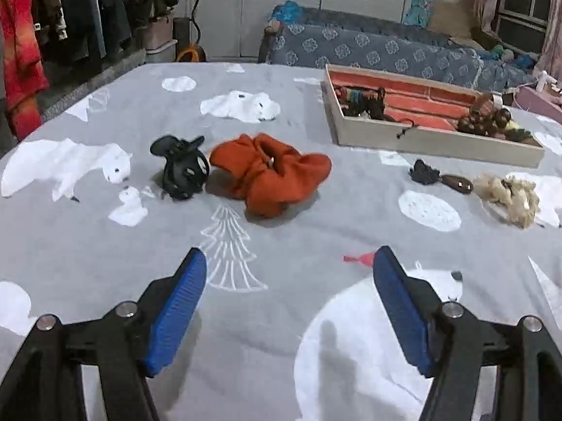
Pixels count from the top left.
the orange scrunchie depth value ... 21.0 cm
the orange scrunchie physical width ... 8.5 cm
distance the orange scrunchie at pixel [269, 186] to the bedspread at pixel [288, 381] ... 12.9 cm
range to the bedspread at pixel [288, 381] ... 12.5 cm
